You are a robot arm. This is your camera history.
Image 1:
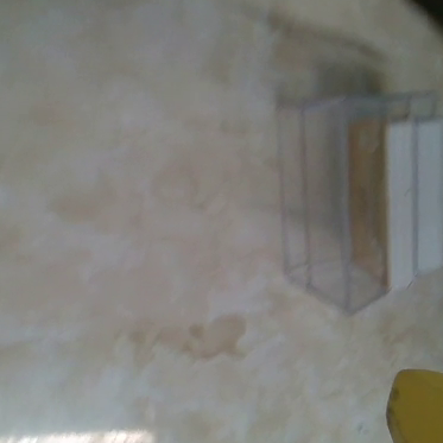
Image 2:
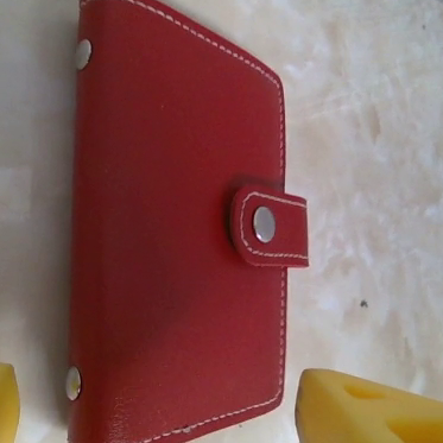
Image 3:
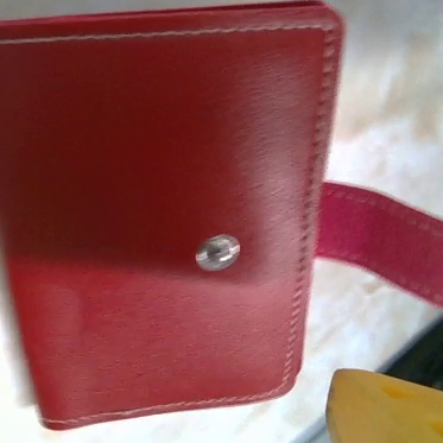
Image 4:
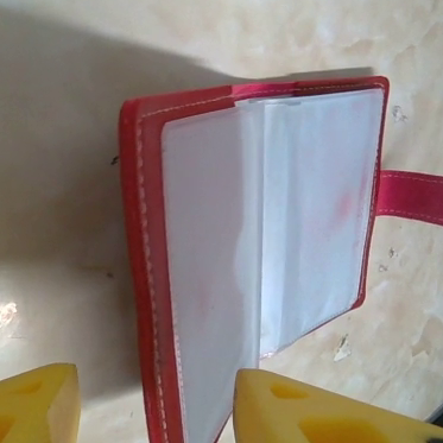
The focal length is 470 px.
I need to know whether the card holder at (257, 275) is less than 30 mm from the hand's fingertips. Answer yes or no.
No

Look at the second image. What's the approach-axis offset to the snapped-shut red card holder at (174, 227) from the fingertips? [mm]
Approximately 30 mm

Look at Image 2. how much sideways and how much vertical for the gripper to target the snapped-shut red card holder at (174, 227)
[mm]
Right by 4 mm and up by 21 mm

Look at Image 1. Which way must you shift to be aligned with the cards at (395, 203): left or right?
Right

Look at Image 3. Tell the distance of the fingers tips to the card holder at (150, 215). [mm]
Approximately 36 mm

